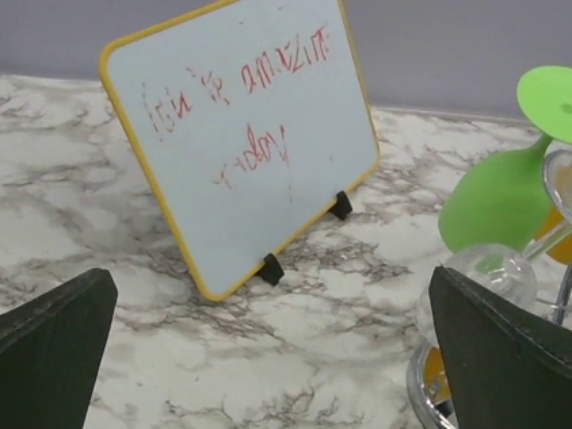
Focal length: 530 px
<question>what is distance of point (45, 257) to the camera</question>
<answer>23.0 in</answer>
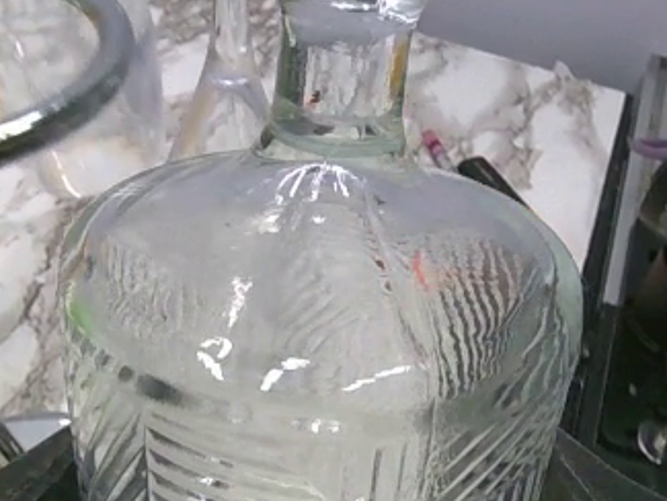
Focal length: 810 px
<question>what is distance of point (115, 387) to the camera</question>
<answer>3.5 in</answer>
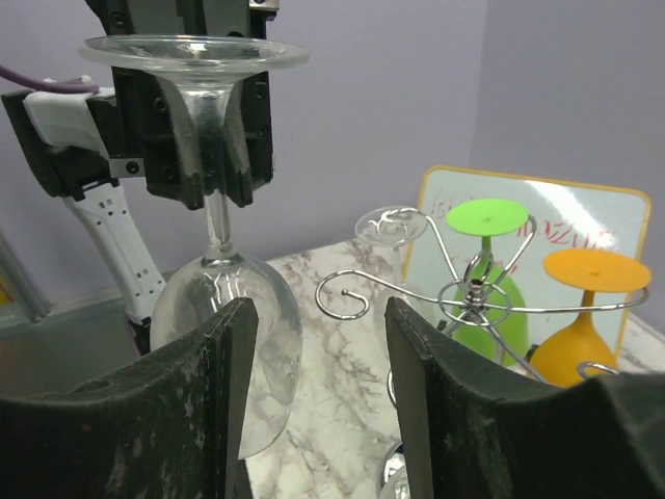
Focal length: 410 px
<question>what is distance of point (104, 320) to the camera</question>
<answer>31.3 in</answer>
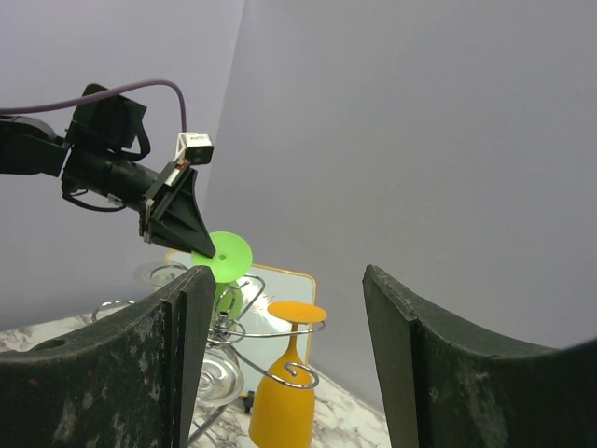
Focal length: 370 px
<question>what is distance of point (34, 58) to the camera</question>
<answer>26.9 in</answer>
